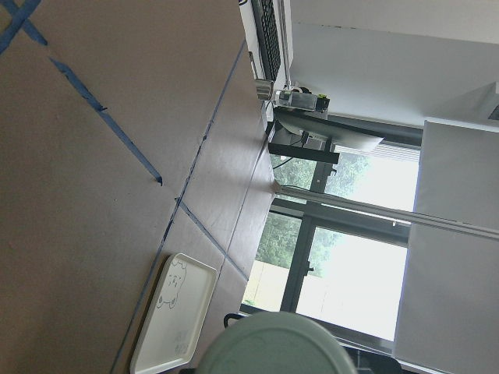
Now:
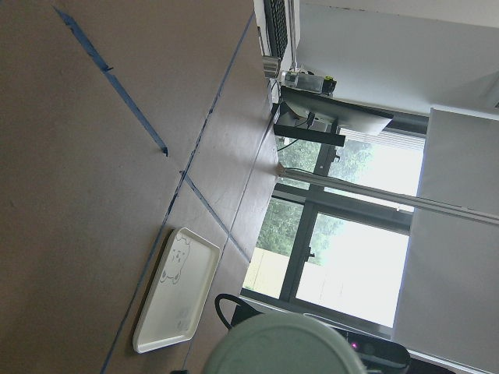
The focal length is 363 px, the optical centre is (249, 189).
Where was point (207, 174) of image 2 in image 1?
[202, 198]
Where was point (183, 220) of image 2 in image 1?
[179, 246]
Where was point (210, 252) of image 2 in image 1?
[207, 274]
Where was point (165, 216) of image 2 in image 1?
[161, 243]
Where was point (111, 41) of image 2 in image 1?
[105, 83]
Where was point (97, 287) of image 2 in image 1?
[93, 318]
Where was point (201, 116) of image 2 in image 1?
[195, 143]
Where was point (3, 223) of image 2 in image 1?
[1, 264]
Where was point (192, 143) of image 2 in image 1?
[186, 170]
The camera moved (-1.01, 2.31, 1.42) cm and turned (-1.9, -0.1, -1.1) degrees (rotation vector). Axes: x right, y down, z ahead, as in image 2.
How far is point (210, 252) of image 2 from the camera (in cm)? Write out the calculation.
Same point in image 1: (207, 274)
Lens distortion: small
Without the rotation = (207, 274) rotated by (1.9, 0.1, 1.1) degrees = (206, 261)
Parallax in y = 261 - 252 = 9 px, too small to triangulate
Depth by eye: about 87.6 cm
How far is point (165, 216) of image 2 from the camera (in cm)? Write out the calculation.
Same point in image 1: (161, 243)
Lens distortion: small
Without the rotation = (161, 243) rotated by (1.9, 0.1, 1.1) degrees = (161, 229)
Parallax in y = 229 - 216 = 13 px
Pixels from centre = 229 - 189 = 40 px
Depth = (focal length * move down - pixels from centre * move ahead) / parallax = (363 * 2.31 - 40 * 1.42) / 13 = (838.53 - 56.8) / 13 = 781.73 / 13 = 60.1 cm
